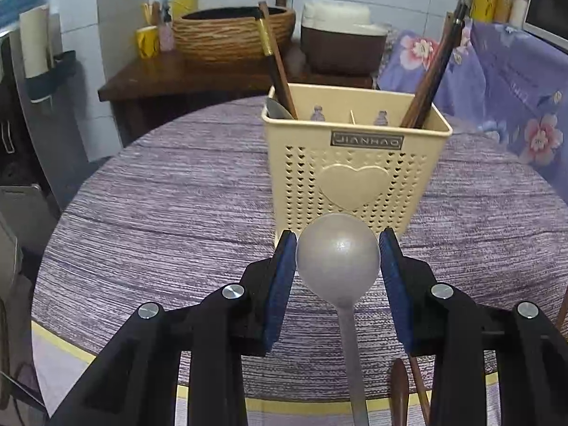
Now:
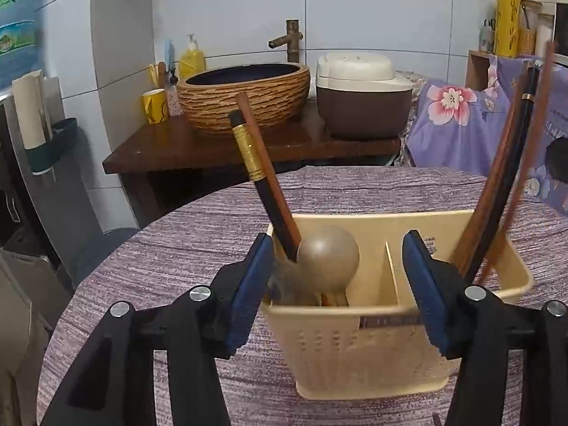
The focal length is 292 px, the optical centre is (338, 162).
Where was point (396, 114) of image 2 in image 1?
[371, 55]
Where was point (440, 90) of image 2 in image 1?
[413, 40]
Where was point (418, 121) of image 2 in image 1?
[390, 64]
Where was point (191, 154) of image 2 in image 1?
[183, 81]
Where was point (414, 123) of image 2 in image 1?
[386, 66]
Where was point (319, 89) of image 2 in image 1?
[304, 28]
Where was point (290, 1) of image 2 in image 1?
out of view
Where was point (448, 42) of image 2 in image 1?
[428, 2]
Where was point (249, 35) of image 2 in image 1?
out of view
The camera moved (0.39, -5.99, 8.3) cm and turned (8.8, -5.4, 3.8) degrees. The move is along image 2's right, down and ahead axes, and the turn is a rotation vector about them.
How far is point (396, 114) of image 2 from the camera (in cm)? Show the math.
Same point in image 1: (371, 55)
Lens distortion: too large to triangulate
Estimated depth ≈ 66.2 cm
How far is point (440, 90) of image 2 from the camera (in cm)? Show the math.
Same point in image 1: (413, 40)
Lens distortion: too large to triangulate
Estimated depth ≈ 71.5 cm
